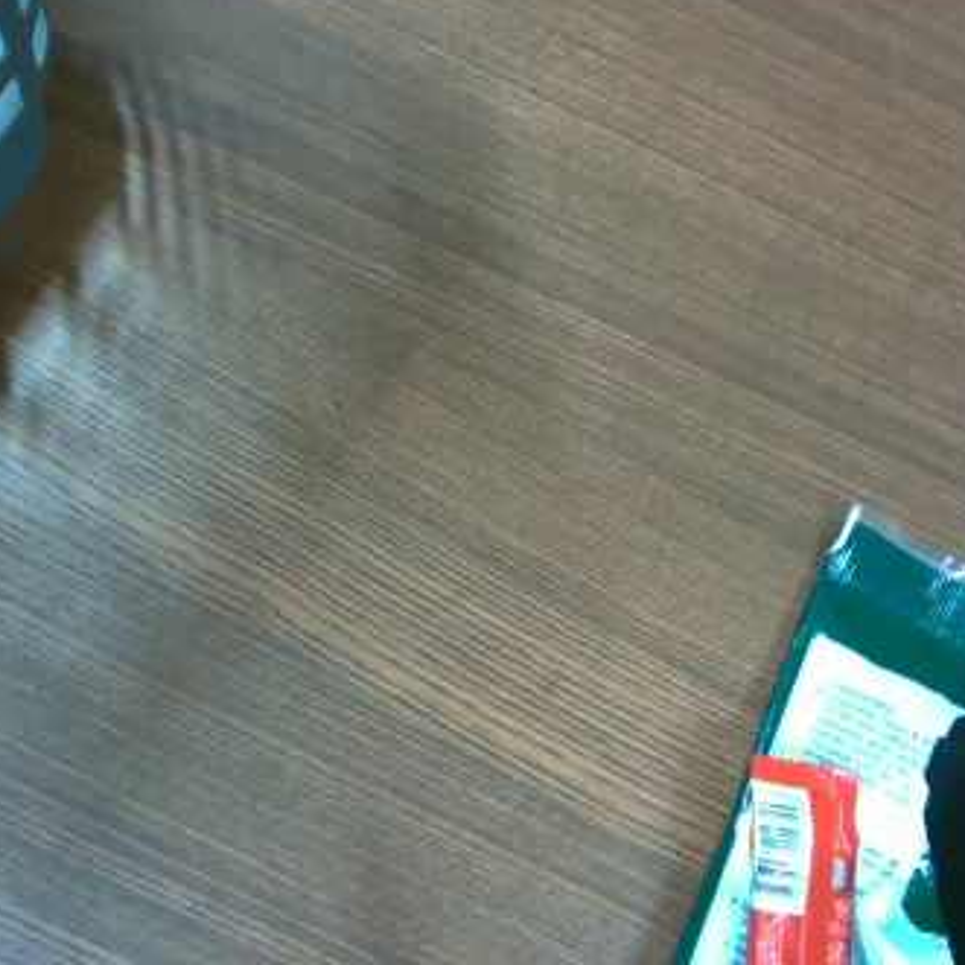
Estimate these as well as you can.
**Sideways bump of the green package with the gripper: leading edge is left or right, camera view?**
right

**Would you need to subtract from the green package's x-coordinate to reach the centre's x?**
yes

